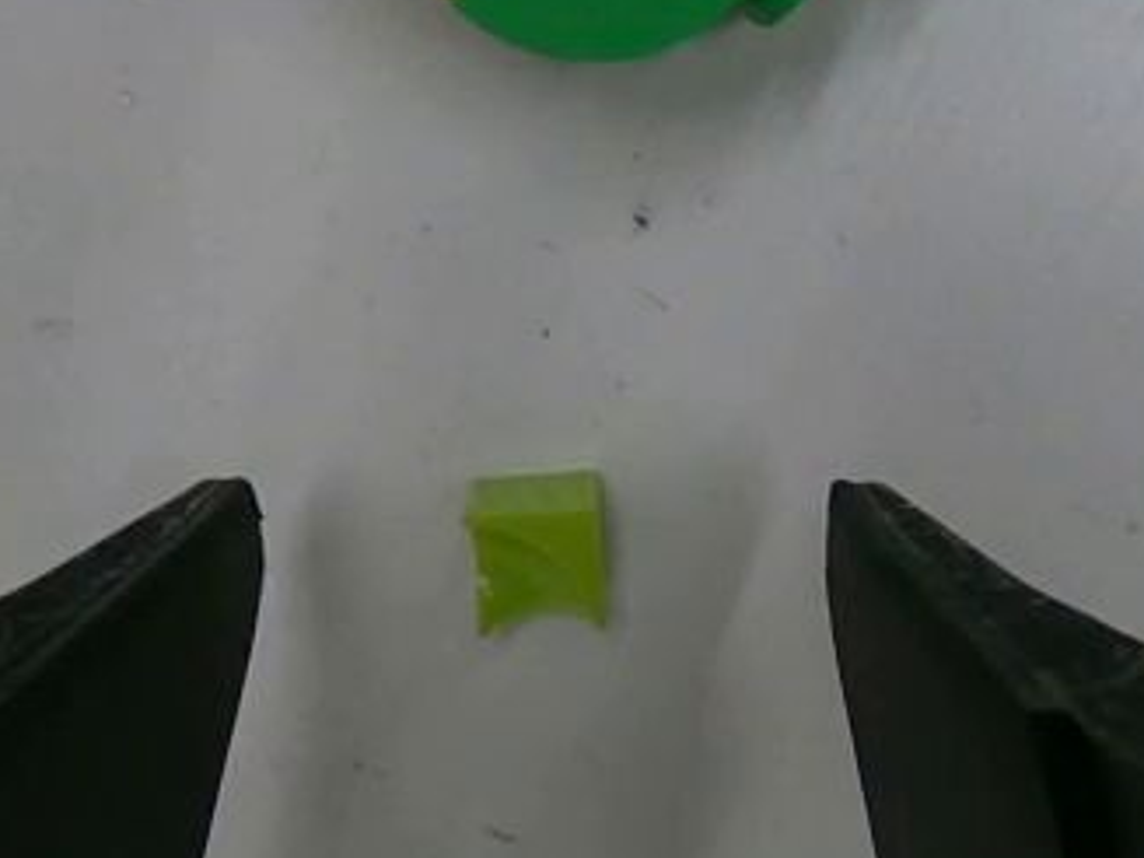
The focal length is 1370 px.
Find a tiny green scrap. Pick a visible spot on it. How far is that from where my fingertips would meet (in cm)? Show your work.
Where the fingertips would meet: at (533, 512), depth ≈ 14.9 cm
Tiny green scrap: at (537, 548), depth ≈ 16.4 cm
Ahead = object depth - fingertip depth = 16.4 - 14.9 = 1.5 cm
Right of the fingertips ≈ 0.0 cm
Down from the fingertips ≈ 0.6 cm
Straight-line distance = √(ahead² + right² + down²) = √(1.5² + 0.0² + 0.6²) = 1.6 cm
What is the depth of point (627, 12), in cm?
12.6
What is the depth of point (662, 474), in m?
0.170
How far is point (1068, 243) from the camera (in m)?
0.160
